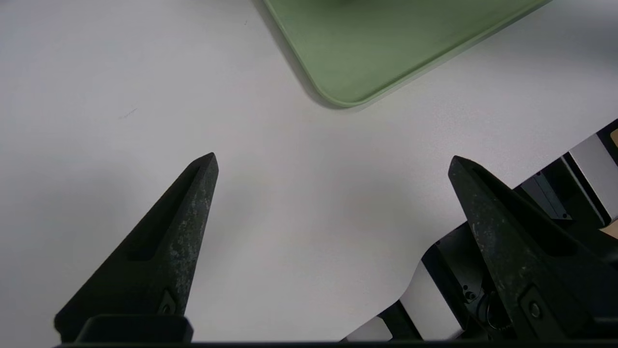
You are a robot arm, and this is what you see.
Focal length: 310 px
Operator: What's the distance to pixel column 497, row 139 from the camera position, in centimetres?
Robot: About 30.0 cm.
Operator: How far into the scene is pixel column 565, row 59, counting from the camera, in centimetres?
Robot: About 31.6 cm.
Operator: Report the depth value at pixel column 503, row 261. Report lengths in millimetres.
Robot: About 92 mm.
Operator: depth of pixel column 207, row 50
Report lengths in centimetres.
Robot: About 27.2 cm.
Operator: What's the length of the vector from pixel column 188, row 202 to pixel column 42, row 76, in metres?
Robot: About 0.260 m.
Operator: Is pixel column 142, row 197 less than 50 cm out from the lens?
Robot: Yes.
